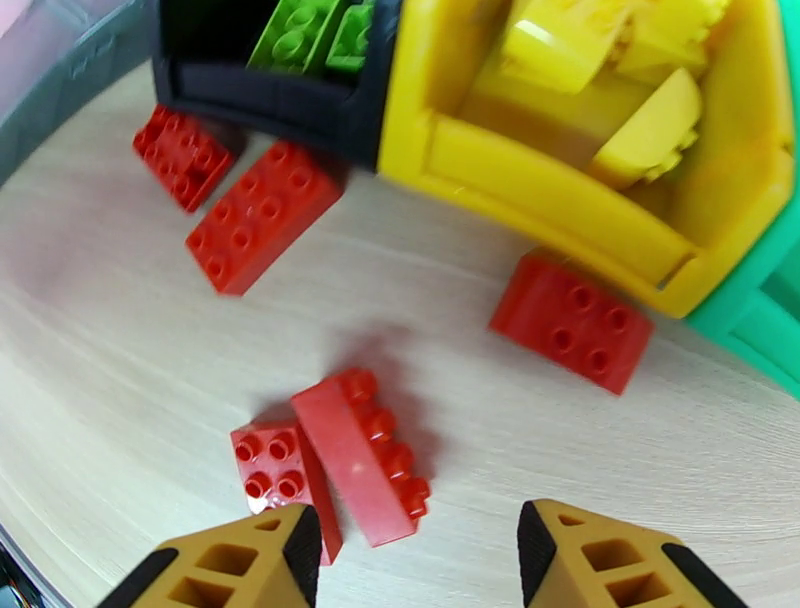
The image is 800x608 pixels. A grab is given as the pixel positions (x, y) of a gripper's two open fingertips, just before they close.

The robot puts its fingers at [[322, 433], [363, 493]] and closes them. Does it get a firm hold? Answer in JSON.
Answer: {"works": false, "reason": "too_narrow"}

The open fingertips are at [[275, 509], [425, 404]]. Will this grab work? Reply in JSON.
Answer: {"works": false, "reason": "blocked"}

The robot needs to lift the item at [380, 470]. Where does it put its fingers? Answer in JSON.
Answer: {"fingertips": [[329, 343], [415, 538]]}

